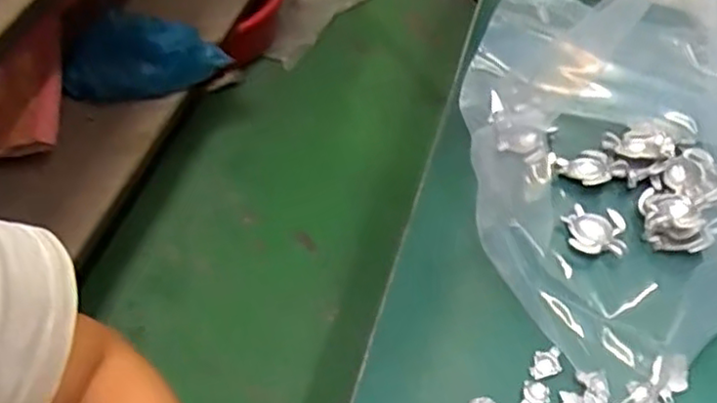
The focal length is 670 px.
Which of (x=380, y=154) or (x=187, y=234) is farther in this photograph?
(x=380, y=154)

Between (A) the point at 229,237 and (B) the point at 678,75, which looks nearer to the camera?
(B) the point at 678,75

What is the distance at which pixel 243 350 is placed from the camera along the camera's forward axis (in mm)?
1256

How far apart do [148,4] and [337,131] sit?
1.542ft

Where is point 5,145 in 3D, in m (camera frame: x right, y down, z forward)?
(-0.597, -0.093, 1.122)

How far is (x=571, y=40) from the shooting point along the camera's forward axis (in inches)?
23.36

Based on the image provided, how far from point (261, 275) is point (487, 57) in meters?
0.827

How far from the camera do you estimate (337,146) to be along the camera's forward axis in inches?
58.48

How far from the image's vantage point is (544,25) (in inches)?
23.75

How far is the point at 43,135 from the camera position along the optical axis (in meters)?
1.101

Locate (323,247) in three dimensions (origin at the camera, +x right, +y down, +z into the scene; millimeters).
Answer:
(-70, 93, 1327)

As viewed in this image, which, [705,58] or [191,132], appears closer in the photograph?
[705,58]

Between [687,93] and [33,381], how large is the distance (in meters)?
0.541

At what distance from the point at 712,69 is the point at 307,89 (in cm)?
106.3

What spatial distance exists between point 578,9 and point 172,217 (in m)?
0.922

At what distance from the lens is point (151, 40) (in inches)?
45.28

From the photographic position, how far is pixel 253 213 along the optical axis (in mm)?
1346

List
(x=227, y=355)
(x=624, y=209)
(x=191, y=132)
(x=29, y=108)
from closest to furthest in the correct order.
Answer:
(x=624, y=209), (x=29, y=108), (x=227, y=355), (x=191, y=132)

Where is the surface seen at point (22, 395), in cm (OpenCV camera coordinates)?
(-15.2, 8.8, 29.5)

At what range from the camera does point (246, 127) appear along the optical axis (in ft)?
4.748

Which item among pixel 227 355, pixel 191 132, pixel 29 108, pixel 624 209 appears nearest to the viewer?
pixel 624 209

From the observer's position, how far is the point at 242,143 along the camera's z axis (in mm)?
1425

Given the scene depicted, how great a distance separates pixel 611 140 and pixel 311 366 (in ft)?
2.772
